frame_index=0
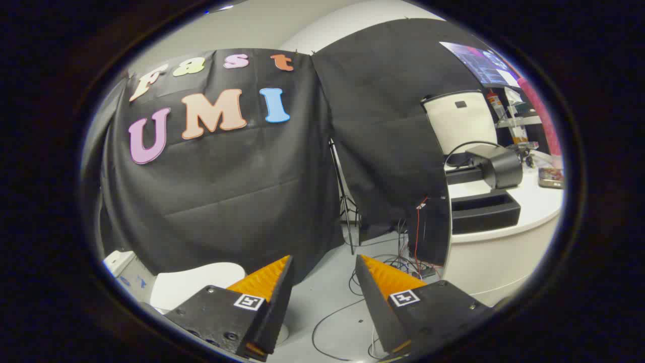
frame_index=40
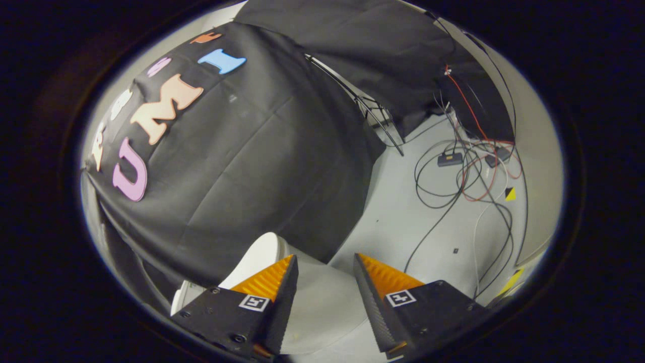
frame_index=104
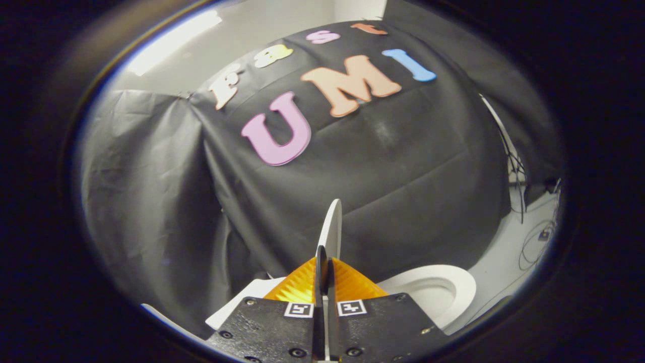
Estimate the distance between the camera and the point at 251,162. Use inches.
26.3 inches
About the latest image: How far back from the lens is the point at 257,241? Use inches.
24.0 inches
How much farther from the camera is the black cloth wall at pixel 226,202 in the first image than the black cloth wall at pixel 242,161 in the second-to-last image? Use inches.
4.1 inches
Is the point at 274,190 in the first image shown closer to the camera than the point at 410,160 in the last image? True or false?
false
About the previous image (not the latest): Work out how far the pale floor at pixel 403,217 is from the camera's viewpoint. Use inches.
18.8 inches
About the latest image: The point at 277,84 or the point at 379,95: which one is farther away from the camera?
the point at 277,84
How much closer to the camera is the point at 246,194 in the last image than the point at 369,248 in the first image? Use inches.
7.6 inches
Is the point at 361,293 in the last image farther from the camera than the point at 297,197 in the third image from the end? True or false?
false
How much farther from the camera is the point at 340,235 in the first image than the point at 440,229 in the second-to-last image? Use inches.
27.7 inches
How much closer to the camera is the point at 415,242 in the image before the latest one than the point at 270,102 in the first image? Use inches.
17.8 inches
